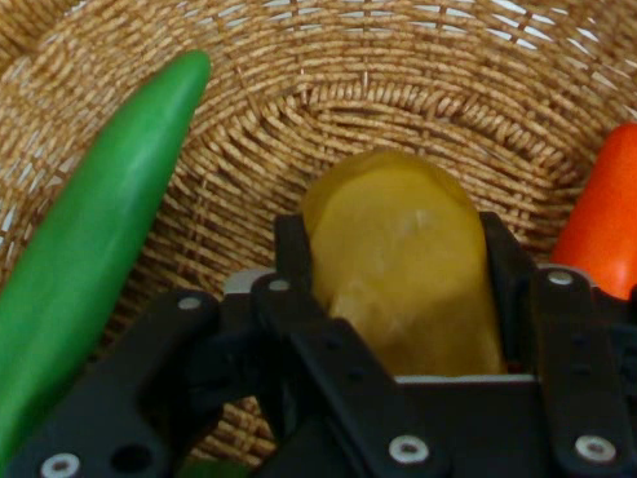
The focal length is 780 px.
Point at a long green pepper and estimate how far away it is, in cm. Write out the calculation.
Location: (93, 260)
Edges: (27, 248), (116, 300)
Size in the image = √((116 − 27)² + (300 − 248)²) = 103 px
Actual size ≈ 2.9 cm
Depth = focal length × actual size ÷ size in the image = 780 × 2.9 ÷ 103 = 22.0 cm
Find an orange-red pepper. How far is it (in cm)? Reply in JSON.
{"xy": [615, 208], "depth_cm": 20.4}
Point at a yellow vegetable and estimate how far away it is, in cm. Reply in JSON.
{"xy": [403, 260], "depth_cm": 16.7}
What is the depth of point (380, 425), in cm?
9.7
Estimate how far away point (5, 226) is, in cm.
23.7
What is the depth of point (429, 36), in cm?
23.3
